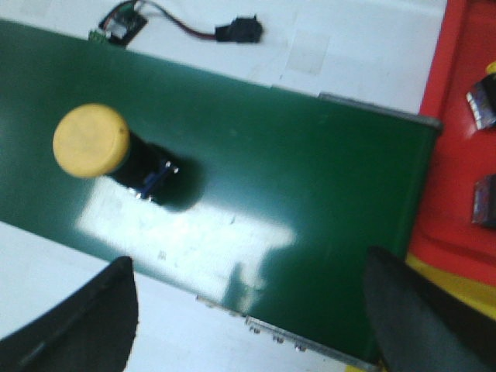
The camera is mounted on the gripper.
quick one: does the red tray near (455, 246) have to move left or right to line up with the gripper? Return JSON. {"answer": "left"}
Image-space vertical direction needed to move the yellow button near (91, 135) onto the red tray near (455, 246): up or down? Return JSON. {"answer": "down"}
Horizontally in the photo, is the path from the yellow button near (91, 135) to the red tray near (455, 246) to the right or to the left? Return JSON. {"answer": "right"}
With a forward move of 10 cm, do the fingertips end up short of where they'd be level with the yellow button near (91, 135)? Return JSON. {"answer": false}
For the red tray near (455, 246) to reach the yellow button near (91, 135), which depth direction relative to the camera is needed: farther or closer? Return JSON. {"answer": "closer"}
